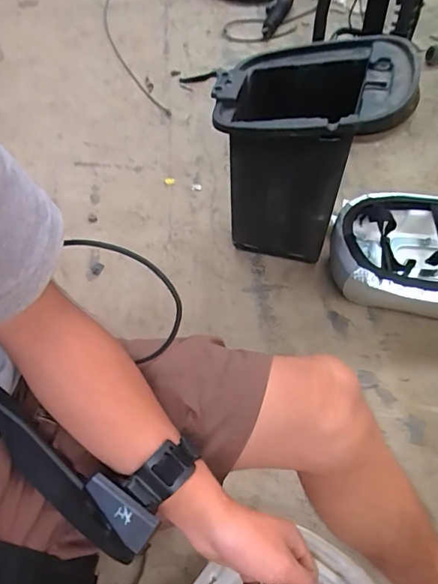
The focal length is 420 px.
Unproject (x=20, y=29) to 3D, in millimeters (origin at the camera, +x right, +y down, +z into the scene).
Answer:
(-597, -784, 1452)

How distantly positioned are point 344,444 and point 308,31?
1256 mm

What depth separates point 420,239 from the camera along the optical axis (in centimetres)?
83.2

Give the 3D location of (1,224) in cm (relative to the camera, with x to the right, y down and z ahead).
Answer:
(-14.5, -4.3, 30.3)

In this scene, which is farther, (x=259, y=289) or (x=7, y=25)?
(x=7, y=25)

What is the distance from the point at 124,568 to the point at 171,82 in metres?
1.175

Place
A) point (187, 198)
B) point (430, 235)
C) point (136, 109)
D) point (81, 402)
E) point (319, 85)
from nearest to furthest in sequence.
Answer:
point (81, 402), point (319, 85), point (430, 235), point (187, 198), point (136, 109)

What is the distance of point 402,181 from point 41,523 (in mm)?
1025

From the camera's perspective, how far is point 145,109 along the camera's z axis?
47.24 inches

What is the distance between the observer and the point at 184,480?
345 millimetres

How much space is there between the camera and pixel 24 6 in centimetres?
154.3

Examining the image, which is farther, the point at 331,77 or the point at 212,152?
the point at 212,152

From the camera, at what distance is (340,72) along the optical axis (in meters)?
0.693

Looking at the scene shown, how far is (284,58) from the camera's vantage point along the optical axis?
2.459ft

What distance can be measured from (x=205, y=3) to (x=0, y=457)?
5.094 feet

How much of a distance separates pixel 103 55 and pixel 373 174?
34.16 inches

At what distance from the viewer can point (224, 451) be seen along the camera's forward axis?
38.6 centimetres

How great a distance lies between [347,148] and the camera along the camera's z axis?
2.074 ft

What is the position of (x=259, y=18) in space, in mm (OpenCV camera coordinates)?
(126, -795, 1360)

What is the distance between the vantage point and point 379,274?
71.7 cm

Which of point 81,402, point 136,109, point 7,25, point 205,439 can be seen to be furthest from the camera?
point 7,25

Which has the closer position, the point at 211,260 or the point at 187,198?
the point at 211,260

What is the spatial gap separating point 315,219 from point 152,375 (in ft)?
1.578
